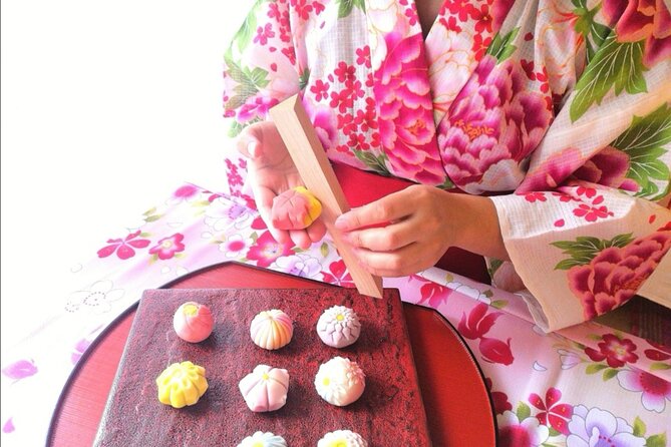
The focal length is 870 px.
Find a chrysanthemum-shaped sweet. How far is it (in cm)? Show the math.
Position in the image: (182, 384)
Edge pixels: (158, 394), (204, 374)
Size in pixels = sqrt((204 - 158)**2 + (394 - 374)**2) = 50 px
True size ~ 4.2 cm
Distance = focal length * true size / size in pixels = 870 * 4.2 / 50 = 73.1 cm
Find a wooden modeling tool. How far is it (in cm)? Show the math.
Position in the image: (320, 181)
Edge pixels: (284, 101), (372, 296)
Size in pixels = sqrt((372 - 284)**2 + (296 - 101)**2) = 214 px
True size ~ 18.8 cm
Distance = focal length * true size / size in pixels = 870 * 18.8 / 214 = 76.4 cm
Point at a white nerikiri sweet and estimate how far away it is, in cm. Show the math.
Position in the image: (340, 381)
Edge pixels: (315, 377), (365, 386)
Size in pixels = sqrt((365 - 315)**2 + (386 - 377)**2) = 51 px
True size ~ 4.3 cm
Distance = focal length * true size / size in pixels = 870 * 4.3 / 51 = 73.4 cm
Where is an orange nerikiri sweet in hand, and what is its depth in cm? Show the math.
Position in the image: (295, 209)
Edge pixels: (271, 217), (318, 200)
Size in pixels = sqrt((318 - 271)**2 + (217 - 200)**2) = 50 px
True size ~ 4.6 cm
Distance = focal length * true size / size in pixels = 870 * 4.6 / 50 = 80.0 cm
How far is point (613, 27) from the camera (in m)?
0.799
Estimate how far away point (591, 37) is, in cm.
81.2
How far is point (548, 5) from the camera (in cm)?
81.3
